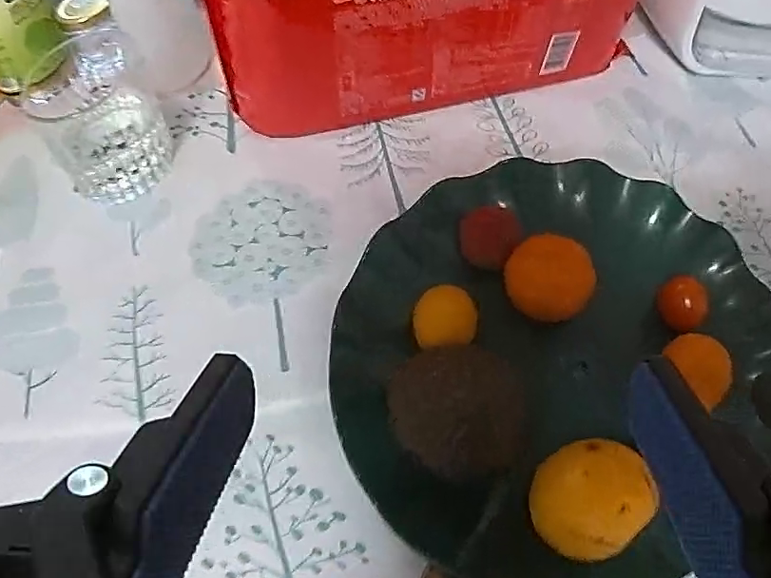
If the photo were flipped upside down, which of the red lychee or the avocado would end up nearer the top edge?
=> The avocado
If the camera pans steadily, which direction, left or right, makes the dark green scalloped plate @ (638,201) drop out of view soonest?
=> Left
